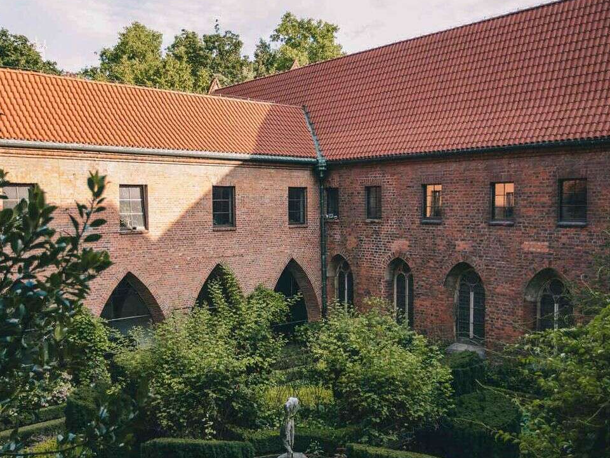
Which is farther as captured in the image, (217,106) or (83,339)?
(217,106)

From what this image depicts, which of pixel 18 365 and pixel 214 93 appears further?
pixel 214 93

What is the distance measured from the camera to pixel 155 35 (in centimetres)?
4306

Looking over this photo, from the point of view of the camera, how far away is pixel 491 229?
17.4 metres

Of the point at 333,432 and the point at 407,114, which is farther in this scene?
the point at 407,114

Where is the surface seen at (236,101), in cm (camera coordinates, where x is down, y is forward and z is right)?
(-441, 2155, -239)

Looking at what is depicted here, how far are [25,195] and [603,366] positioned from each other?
1401 cm

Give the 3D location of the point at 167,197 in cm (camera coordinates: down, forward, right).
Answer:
(-93, 1791, -403)

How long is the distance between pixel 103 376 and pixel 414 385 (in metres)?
6.63

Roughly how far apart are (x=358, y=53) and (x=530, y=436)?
19.0m

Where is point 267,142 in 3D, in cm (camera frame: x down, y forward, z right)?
(-288, 2071, -126)

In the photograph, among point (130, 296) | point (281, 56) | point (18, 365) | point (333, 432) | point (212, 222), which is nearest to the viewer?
point (18, 365)

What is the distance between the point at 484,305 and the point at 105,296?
1072 cm

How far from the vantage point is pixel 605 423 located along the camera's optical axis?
4.86 meters

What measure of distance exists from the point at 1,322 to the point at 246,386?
9359 mm

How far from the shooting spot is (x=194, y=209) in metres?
18.6

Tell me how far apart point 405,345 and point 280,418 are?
170 inches

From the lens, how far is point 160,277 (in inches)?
694

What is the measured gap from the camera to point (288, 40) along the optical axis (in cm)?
4386

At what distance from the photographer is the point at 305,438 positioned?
12266mm

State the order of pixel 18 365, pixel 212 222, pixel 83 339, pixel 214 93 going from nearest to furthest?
pixel 18 365 → pixel 83 339 → pixel 212 222 → pixel 214 93

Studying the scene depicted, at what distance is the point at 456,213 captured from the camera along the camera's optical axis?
1822 cm

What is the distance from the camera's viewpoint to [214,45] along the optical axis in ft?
159
